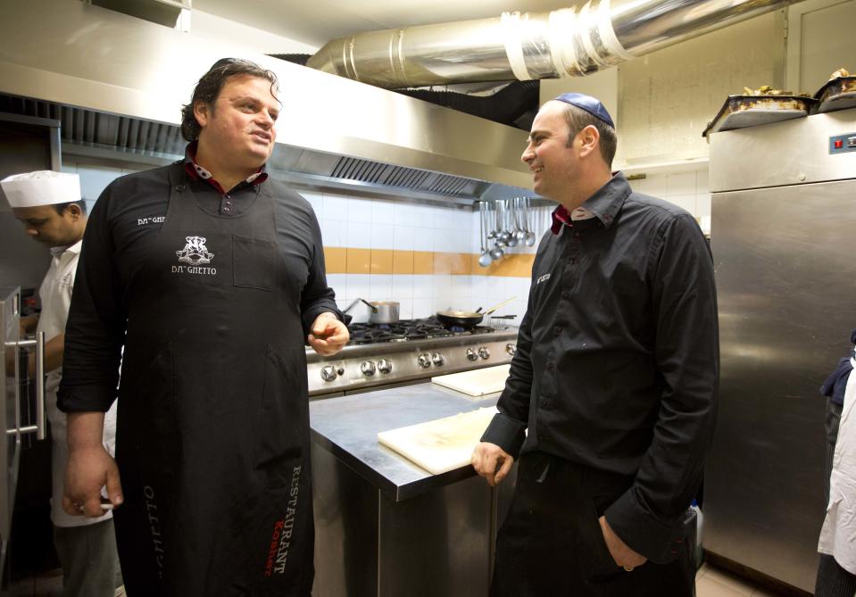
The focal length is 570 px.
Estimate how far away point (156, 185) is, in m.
1.314
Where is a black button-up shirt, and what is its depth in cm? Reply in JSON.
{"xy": [621, 358], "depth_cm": 121.5}
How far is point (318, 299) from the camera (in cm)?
150.8
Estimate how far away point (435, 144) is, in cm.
262.7
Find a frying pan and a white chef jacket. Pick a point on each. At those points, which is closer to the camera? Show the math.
Frying pan: at (466, 316), depth ≈ 305.6 cm
White chef jacket: at (57, 418), depth ≈ 175.7 cm
Compare the depths: 175.7 < 305.6
Closer to the camera: white chef jacket
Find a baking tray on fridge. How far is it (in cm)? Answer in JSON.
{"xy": [759, 111], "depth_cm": 202.3}
